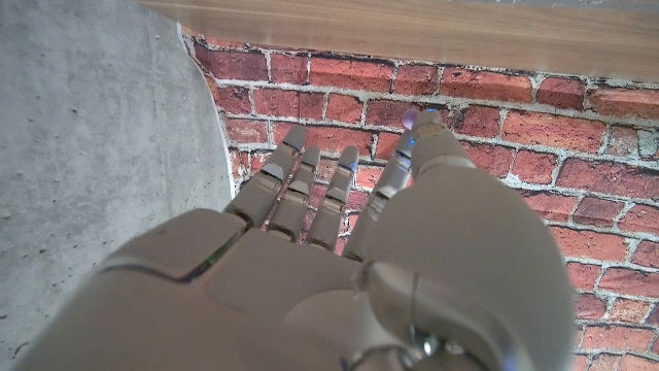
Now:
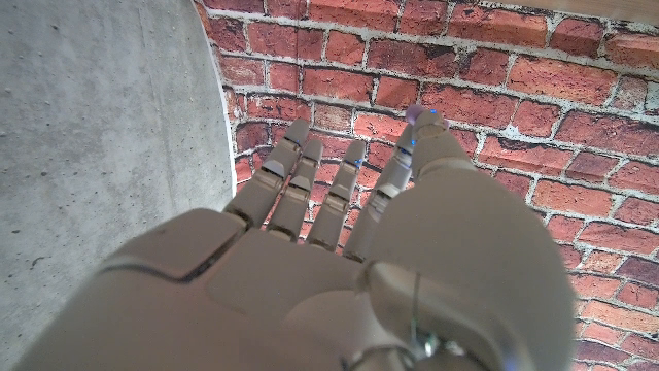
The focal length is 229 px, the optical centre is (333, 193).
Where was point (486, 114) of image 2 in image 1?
[485, 164]
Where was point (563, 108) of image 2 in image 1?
[560, 156]
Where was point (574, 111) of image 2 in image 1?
[571, 159]
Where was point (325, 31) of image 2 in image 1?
[325, 94]
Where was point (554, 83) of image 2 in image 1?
[547, 134]
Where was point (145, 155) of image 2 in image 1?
[148, 219]
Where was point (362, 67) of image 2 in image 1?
[361, 124]
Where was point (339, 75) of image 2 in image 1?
[339, 132]
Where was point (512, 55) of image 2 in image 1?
[503, 110]
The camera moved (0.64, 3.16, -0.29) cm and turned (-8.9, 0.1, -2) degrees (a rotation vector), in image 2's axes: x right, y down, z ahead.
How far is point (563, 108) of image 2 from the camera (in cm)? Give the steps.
Same point in image 1: (560, 156)
Lens distortion: small, but non-square pixels can throw off triangulation
Estimated depth ~ 45.7 cm
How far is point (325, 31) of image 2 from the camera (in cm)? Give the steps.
Same point in image 1: (325, 94)
Lens distortion: small, but non-square pixels can throw off triangulation
Estimated depth ~ 50.7 cm
